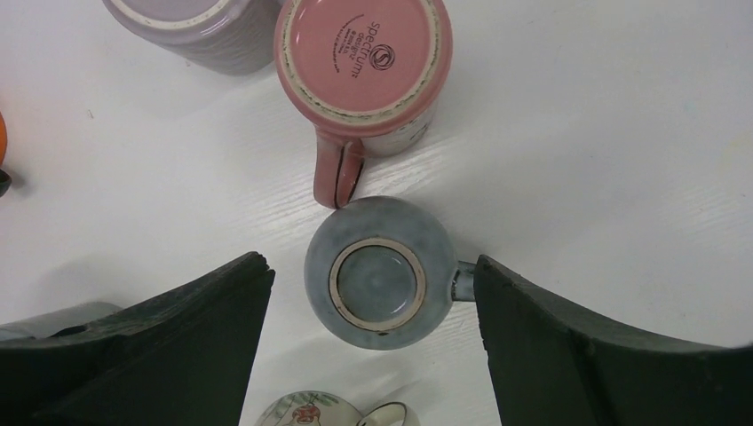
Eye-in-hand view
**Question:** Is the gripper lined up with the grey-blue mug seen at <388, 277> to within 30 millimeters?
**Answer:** no

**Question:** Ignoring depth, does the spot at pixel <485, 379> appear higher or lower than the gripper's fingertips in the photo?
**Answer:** lower

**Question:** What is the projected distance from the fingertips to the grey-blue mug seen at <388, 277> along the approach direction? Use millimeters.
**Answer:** 28 millimeters

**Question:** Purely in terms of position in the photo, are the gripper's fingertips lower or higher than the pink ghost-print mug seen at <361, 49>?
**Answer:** lower

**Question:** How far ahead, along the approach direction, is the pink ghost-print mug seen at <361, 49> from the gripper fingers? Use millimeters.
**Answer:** 95 millimeters

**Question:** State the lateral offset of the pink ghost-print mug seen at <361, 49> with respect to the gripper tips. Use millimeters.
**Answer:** left by 6 millimeters

